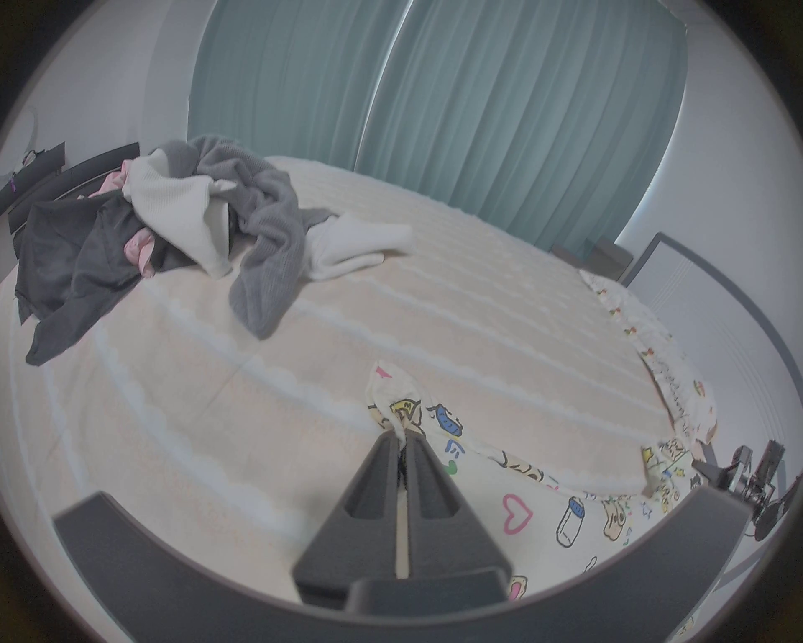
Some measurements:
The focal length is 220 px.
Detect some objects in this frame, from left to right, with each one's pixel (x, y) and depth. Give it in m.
- dark gray garment: [264, 199], 0.209 m
- white garment: [337, 246], 0.252 m

